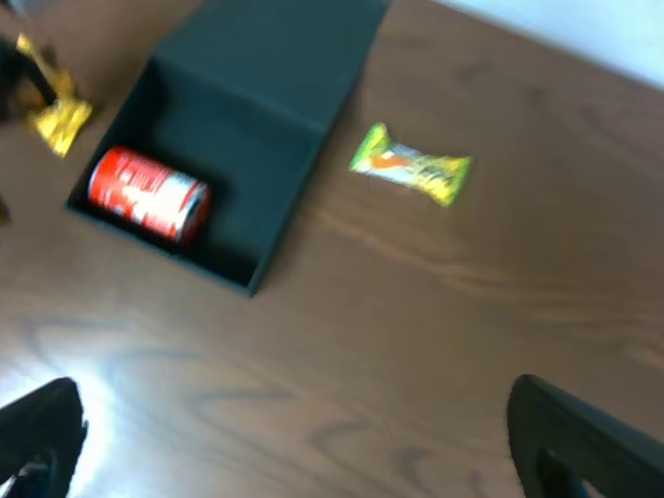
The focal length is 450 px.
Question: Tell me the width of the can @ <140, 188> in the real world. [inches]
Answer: 2.5 inches

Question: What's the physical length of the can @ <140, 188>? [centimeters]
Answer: 11.8 centimeters

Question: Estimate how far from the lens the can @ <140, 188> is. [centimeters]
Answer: 43.8 centimeters

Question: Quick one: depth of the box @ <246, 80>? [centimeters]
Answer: 46.2 centimeters

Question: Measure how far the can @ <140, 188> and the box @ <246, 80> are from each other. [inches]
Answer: 6.1 inches

